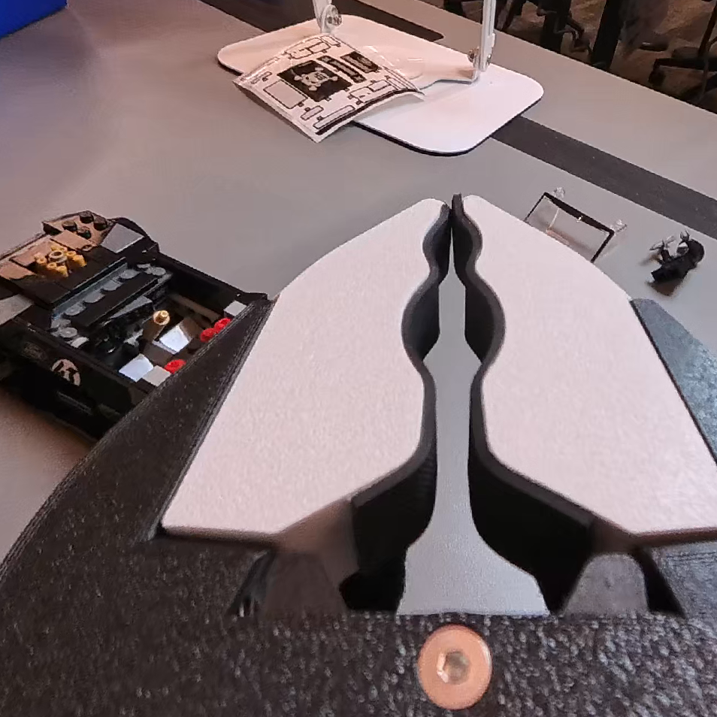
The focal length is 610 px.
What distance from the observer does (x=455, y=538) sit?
8.38 inches

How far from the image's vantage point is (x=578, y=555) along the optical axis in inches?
2.72

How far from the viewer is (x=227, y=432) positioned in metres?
0.081

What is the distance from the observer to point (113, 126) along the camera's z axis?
0.382 metres

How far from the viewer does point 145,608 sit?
0.067 metres

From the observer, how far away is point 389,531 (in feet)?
0.253

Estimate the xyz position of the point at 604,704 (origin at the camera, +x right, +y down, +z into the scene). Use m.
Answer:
(0.020, 0.026, 0.051)

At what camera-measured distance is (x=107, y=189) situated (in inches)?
13.25

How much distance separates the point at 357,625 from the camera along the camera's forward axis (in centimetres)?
5.8

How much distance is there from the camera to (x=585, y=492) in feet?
0.224
